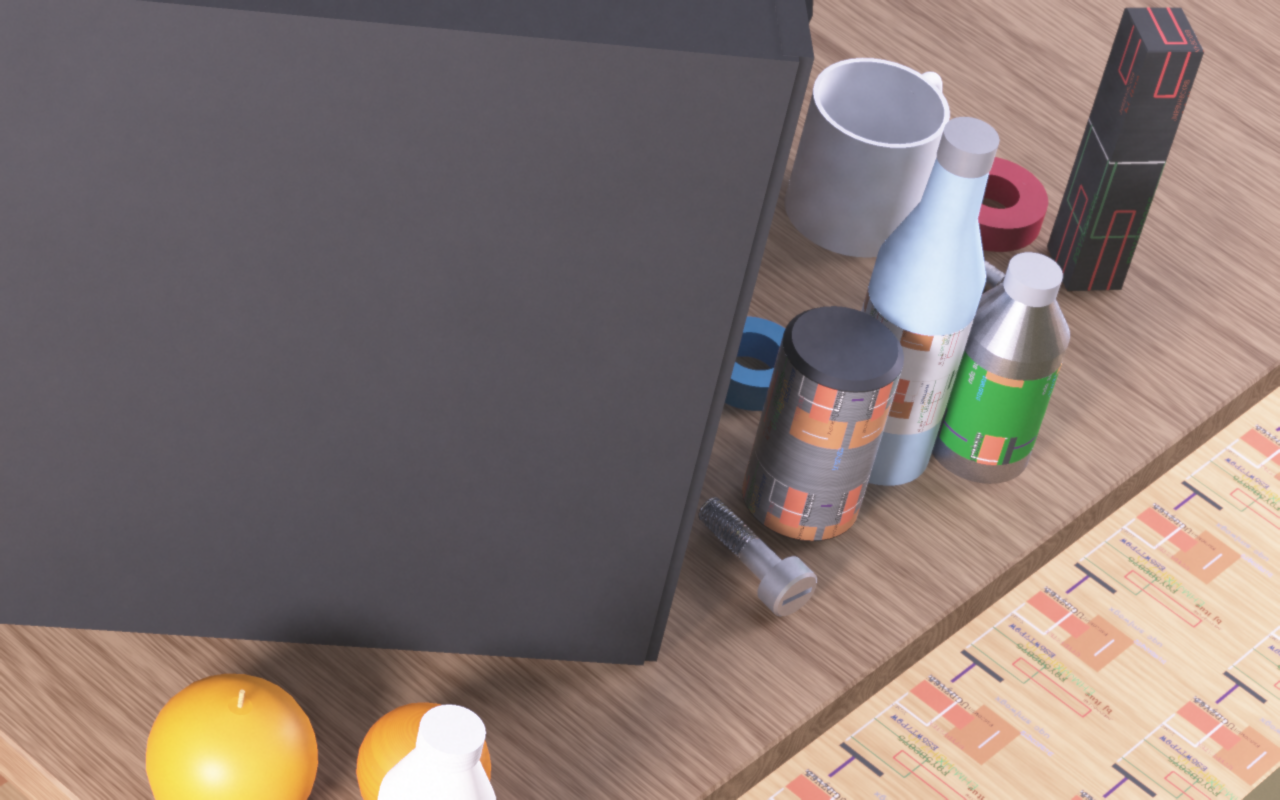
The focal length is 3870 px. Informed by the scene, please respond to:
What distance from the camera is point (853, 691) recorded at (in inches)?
80.94

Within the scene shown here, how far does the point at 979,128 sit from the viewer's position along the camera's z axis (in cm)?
203.6

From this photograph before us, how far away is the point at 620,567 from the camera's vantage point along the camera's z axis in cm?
197.9

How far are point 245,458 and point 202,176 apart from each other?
0.601 feet

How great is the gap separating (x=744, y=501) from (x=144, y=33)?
1.777 feet

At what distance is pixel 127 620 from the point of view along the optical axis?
1980 mm

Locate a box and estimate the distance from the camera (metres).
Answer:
[1124,147], 2.240 metres

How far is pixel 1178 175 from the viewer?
7.930 ft

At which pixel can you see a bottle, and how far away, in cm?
(1005, 375), 212.5 cm

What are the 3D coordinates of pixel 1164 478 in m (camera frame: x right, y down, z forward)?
(0.441, 0.066, 3.250)

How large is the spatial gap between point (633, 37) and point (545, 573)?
1.129 feet

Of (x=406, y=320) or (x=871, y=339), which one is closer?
(x=406, y=320)

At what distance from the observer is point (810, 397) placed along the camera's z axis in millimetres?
2048

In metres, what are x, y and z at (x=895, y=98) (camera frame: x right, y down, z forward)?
(0.153, -0.181, 2.319)

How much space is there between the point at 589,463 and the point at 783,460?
7.41 inches

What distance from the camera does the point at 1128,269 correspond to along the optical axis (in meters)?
2.314

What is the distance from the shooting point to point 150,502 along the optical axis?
1922 millimetres

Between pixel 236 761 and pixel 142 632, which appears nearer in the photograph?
pixel 236 761

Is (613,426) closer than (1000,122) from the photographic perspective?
Yes
